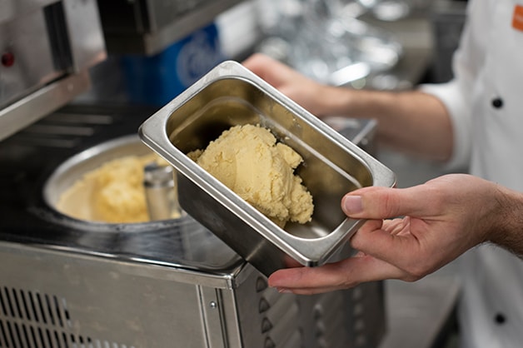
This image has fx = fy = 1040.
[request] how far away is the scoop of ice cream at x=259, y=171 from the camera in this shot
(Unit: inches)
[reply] 30.1 inches
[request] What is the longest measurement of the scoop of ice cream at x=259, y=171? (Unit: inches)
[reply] 3.5 inches
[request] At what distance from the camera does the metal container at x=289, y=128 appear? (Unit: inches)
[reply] 31.3 inches
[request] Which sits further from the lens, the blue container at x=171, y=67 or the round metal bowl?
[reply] the blue container
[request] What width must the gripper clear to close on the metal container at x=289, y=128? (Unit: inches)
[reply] 4.4 inches
